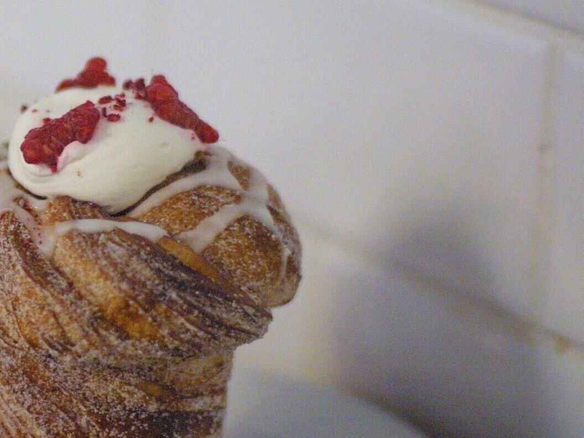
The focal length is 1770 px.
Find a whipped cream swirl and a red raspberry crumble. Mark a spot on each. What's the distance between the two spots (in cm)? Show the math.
Whipped cream swirl: at (105, 153), depth ≈ 37.6 cm
Red raspberry crumble: at (171, 106), depth ≈ 38.5 cm
Difference across the image ≈ 1.8 cm
Depth difference = 38.5 - 37.6 = 0.9 cm
Distance = √(difference across the image² + depth difference²) = √(1.8² + 0.9²) = 2.0 cm
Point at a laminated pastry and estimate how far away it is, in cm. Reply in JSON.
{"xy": [105, 320], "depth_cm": 36.2}
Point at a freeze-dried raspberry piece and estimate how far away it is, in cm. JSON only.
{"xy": [60, 135], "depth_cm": 37.8}
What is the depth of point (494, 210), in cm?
43.3
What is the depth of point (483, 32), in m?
0.419
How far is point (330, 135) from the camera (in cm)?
46.7
